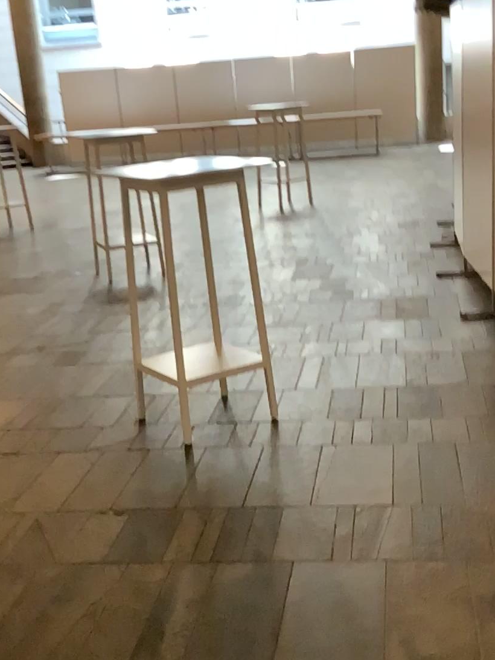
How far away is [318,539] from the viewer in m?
3.19

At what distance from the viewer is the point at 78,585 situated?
3057mm

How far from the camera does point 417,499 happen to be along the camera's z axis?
341 cm

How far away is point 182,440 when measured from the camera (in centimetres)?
417

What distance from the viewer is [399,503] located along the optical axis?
11.1ft

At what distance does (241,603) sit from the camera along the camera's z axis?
286cm

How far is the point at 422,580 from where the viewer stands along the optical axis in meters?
2.88

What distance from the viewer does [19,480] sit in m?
3.91

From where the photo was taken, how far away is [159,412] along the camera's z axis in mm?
4534
